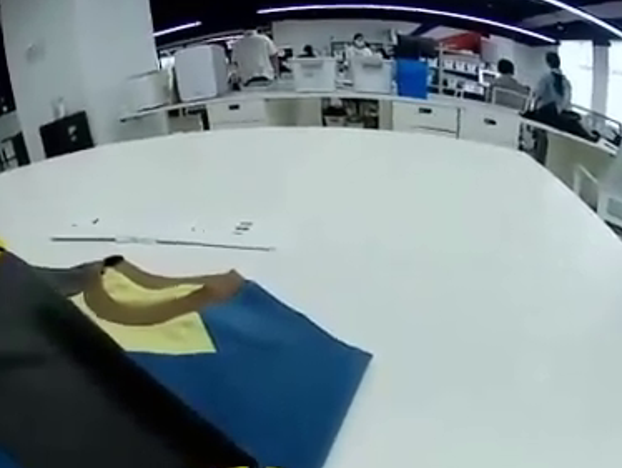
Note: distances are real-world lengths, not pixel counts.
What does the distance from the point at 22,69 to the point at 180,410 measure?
3486 mm

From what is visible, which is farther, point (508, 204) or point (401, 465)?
point (508, 204)

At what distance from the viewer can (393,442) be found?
0.136 m

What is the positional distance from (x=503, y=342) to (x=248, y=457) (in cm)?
17.1

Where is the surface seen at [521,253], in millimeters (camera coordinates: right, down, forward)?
(205, 8, 297)

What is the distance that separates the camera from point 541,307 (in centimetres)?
22.5

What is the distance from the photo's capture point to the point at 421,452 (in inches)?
5.15

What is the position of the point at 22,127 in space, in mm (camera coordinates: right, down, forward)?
(-2526, -1167, 2319)

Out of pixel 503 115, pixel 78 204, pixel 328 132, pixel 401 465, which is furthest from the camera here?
pixel 503 115

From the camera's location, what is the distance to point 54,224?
15.73 inches

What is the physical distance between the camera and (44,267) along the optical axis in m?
0.285

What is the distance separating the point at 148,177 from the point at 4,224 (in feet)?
0.933

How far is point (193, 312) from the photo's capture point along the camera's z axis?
21.2cm

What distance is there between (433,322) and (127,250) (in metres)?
0.279

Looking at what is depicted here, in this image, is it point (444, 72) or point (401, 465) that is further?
point (444, 72)

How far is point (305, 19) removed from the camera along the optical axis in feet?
18.278

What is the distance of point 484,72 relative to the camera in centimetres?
435.4

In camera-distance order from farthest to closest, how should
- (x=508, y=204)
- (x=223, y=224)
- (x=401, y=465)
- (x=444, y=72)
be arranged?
(x=444, y=72)
(x=508, y=204)
(x=223, y=224)
(x=401, y=465)

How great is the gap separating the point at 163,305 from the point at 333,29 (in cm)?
658.3

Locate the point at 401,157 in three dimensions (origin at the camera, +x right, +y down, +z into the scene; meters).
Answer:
(0.157, -0.135, 0.582)

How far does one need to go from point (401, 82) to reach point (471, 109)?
461 millimetres

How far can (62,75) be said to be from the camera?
2103 mm

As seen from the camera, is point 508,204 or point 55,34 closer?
point 508,204
